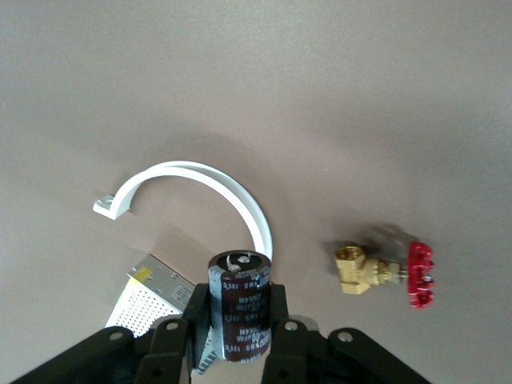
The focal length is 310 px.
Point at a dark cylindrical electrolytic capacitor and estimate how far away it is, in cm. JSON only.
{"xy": [240, 288], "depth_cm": 13.8}
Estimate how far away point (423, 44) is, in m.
0.206
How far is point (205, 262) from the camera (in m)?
0.322
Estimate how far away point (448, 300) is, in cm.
26.7
